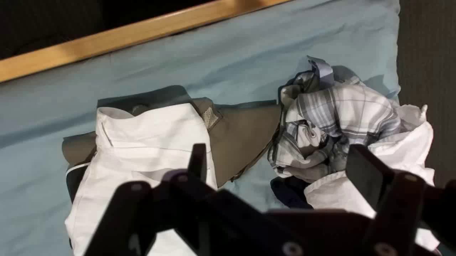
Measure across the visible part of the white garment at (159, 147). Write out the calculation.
Actual size ~ 21.3 cm
Opposite edges: (79, 187), (204, 125)
Size in pixels = sqrt((204 - 79)**2 + (187 - 125)**2) = 140 px
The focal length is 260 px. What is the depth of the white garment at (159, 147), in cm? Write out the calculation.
Distance = focal length * actual size / size in pixels = 260 * 21.3 / 140 = 39.6 cm
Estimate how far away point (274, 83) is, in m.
0.481
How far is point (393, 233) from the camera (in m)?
0.074
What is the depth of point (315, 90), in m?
0.465
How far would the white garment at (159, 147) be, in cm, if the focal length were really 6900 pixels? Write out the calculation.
Distance = focal length * actual size / size in pixels = 6900 * 21.3 / 140 = 1049.8 cm
